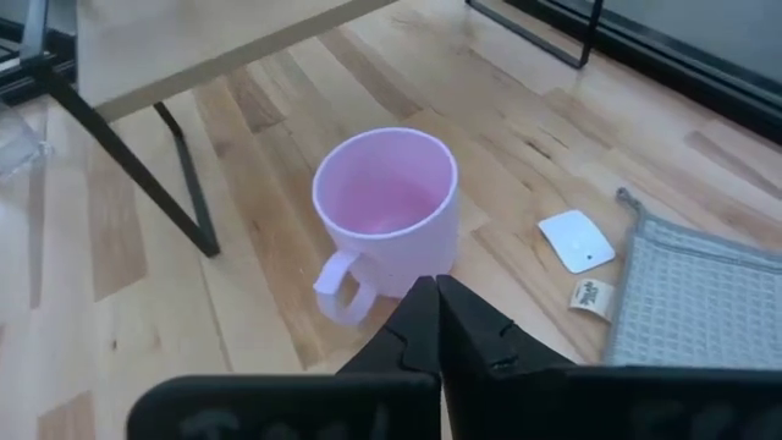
(1) Could a hand that only just wraps around the mug manage to wrap around the small white tag seen at <593, 293>?
Solution: Yes.
(2) A curtain is raised over the photo from its bottom edge. Which of the small white tag seen at <593, 293> or the mug gets covered first?
Solution: The small white tag.
(3) In a mirror-image copy of the picture, is the small white tag seen at <593, 293> farther left than the handle?
Solution: Yes.
(4) Is it untrue that the handle is not right of the small white tag seen at <593, 293>?
Solution: No.
(5) If the camera can't move and both are equally far away, which of the mug or the small white tag seen at <593, 293> would need a more telephoto setting to fill the picture?
Solution: The small white tag.
